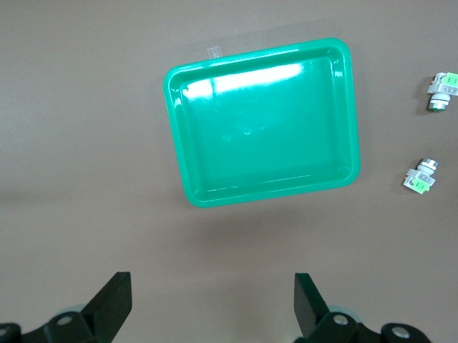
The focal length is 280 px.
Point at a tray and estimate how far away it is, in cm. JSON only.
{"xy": [262, 121], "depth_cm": 53.0}
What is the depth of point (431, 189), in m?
0.55
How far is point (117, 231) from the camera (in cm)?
59.4
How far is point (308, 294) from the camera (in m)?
0.13
